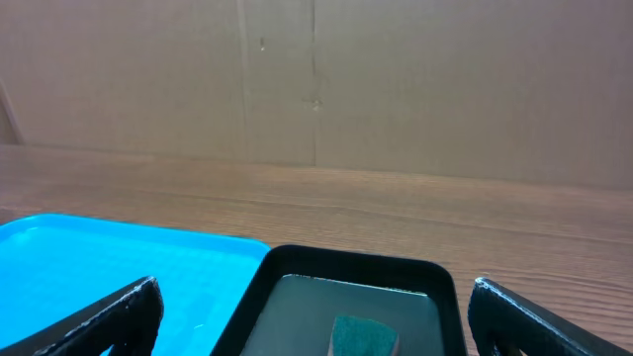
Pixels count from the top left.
Q: Quick one: depth of the tray seen at x=71, y=256?
A: 0.407 metres.
Q: Along the approach direction, how far must the gripper still advance to reach the sponge?
A: 0.107 metres.
Q: How much lateral travel brings the tool tip in line with the tray seen at x=71, y=256?
A: 0.312 metres to the left.
Q: In this picture, the sponge is left of the gripper or right?
A: Right.
